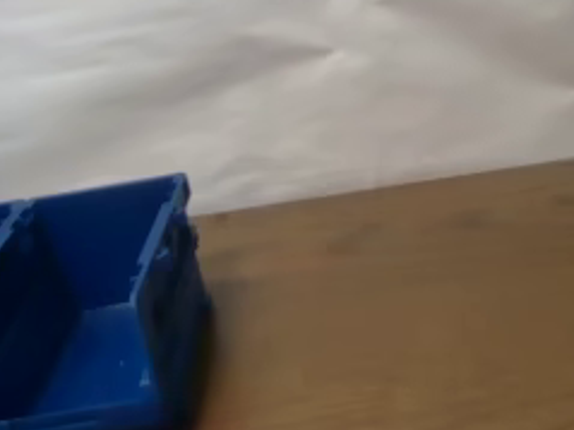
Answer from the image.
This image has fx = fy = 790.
As seen in the photo, which lies farther from the camera: point [383, 94] or point [15, 212]?
[1] point [383, 94]
[2] point [15, 212]
Answer:
[1] point [383, 94]
Where along the depth axis is point [198, 169], counting from the camera?
[1] 91.8 cm
[2] 61.6 cm
Answer:
[2] 61.6 cm
More than 30 cm between the camera and point [231, 284]?
[1] No
[2] Yes
Answer:
[2] Yes
What's the range from the camera to point [27, 325]?
[1] 89.3 cm
[2] 45.1 cm
[3] 125.7 cm
[4] 63.5 cm
Answer:
[2] 45.1 cm
Is the gap between the camera and point [495, 421] smaller than 26 cm?
[1] Yes
[2] No
Answer:
[2] No
Distance of point [416, 332] from the lens?
[1] 61.0 cm
[2] 86.1 cm
[3] 43.2 cm
[4] 30.6 cm
Answer:
[3] 43.2 cm
How long would a straight line from point [231, 284] to point [416, 332] be?
[1] 14.5 cm
[2] 30.0 cm
Answer:
[1] 14.5 cm
